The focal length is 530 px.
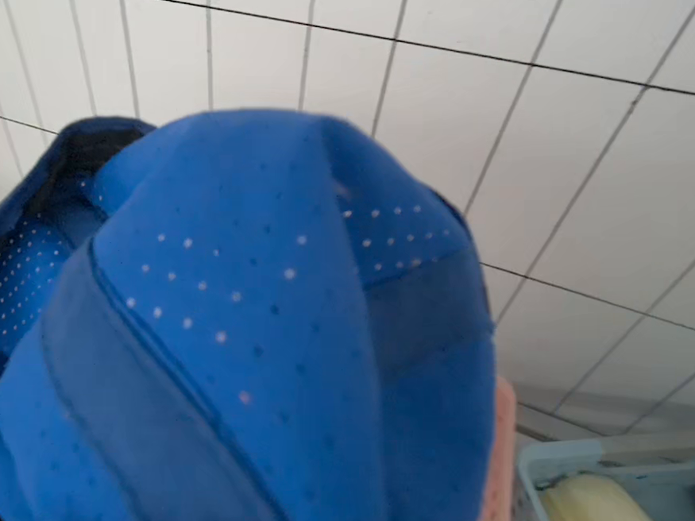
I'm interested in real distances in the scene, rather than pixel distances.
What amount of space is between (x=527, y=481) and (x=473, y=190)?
0.197 m

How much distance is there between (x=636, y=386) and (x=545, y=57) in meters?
0.284

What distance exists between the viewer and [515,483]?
0.450 meters

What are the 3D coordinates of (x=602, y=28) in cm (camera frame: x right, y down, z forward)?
(12.8, -11.8, 34.9)

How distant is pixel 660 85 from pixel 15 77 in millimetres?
513

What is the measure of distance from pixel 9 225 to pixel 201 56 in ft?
1.124

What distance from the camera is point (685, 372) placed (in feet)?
1.653

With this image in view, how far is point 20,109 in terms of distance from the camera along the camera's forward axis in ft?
1.645

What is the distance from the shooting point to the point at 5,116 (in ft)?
1.690

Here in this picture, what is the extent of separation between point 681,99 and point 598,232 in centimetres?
9.8

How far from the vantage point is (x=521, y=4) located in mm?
347

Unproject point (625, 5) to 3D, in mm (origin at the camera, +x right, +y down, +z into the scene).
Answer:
(135, -124, 339)

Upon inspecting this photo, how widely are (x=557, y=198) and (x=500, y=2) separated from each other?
0.452ft

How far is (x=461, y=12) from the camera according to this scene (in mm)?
355

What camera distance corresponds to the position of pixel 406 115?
0.412 meters

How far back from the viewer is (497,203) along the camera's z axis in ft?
1.461

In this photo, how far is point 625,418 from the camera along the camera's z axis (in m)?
0.560

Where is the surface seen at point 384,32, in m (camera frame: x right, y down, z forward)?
(0.019, -0.139, 0.372)
